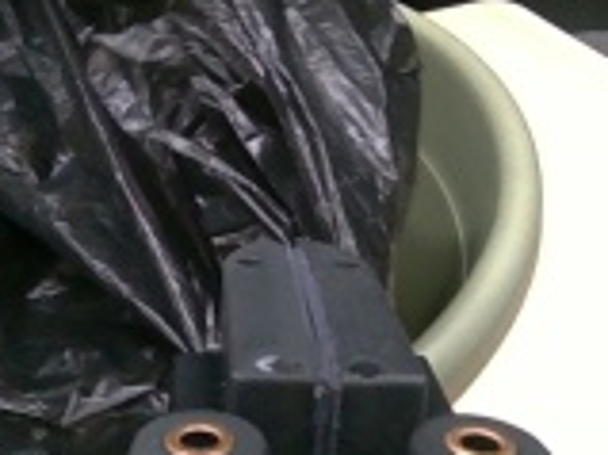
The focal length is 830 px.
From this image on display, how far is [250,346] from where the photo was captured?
84 mm

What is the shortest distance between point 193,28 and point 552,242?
33.5 centimetres

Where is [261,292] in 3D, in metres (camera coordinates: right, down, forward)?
(-0.005, 0.007, 0.096)

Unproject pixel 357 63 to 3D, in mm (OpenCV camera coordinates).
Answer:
(10, -34, 176)

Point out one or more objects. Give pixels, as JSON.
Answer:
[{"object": "bag", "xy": [47, 170]}]

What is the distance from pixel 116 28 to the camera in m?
0.176

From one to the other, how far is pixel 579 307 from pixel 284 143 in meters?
0.305

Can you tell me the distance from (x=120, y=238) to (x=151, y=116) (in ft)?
0.105

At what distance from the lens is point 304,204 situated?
0.154 m

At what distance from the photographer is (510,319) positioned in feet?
0.498

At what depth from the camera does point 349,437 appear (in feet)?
0.261

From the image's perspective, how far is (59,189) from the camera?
0.495ft

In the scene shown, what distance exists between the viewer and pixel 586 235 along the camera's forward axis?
472mm

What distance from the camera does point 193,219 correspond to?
0.481 ft

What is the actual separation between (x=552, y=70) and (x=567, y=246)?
0.647ft
